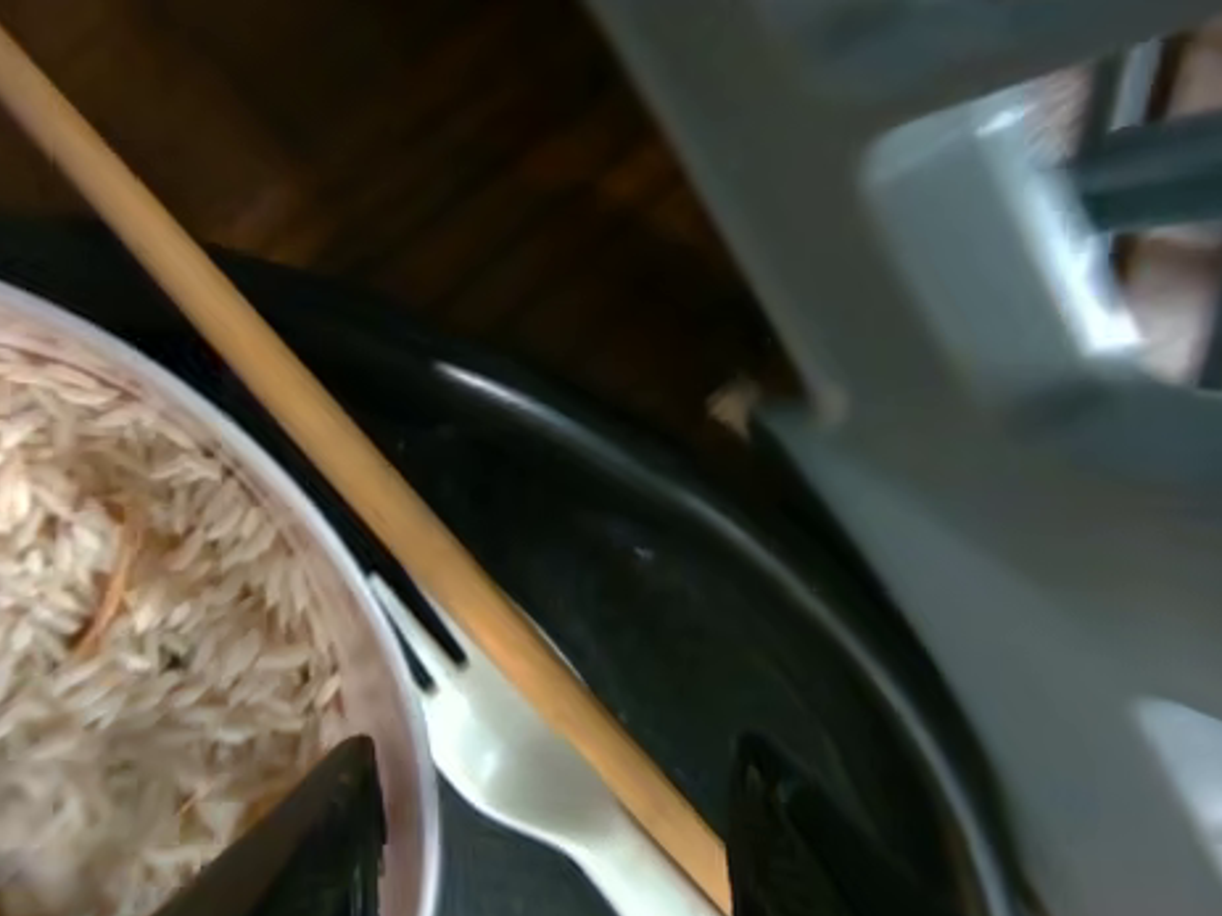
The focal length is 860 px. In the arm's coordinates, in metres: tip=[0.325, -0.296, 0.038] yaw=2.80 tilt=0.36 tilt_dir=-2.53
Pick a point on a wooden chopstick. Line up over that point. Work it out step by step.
Wooden chopstick: at (349, 455)
Spot straight below the gripper: (511, 683)
Error right in the picture ≈ -0.022 m
Error up in the picture ≈ 0.034 m
Picture right, in the arm's axes = (cos(yaw), sin(yaw)) = (cos(2.80), sin(2.80)) = (-0.942, 0.335)
Picture up, in the arm's axes = (-sin(yaw), cos(yaw)) = (-0.335, -0.942)
Move = error right · picture right + error up · picture up = -0.022 · (-0.942, 0.335) + 0.034 · (-0.335, -0.942) = (0.009, -0.039) m
Goal = tip + move = (0.325, -0.296) + (0.009, -0.039) = (0.334, -0.335) m
Length of the move = √(0.009² + (-0.039)²) = 0.040 m
Already lined up (within 0.02 m)? 0.040 ≥ 0.02, so no
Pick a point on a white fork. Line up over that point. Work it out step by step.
White fork: at (523, 790)
Spot straight below the gripper: (511, 683)
Error right in the picture ≈ 0.005 m
Error up in the picture ≈ -0.025 m
Picture right, in the arm's axes = (cos(yaw), sin(yaw)) = (cos(2.80), sin(2.80)) = (-0.942, 0.335)
Picture up, in the arm's axes = (-sin(yaw), cos(yaw)) = (-0.335, -0.942)
Move = error right · picture right + error up · picture up = 0.005 · (-0.942, 0.335) + (-0.025) · (-0.335, -0.942) = (0.004, 0.025) m
Goal = tip + move = (0.325, -0.296) + (0.004, 0.025) = (0.329, -0.271) m
Length of the move = √(0.004² + 0.025²) = 0.025 m
Already lined up (within 0.02 m)? 0.025 ≥ 0.02, so no
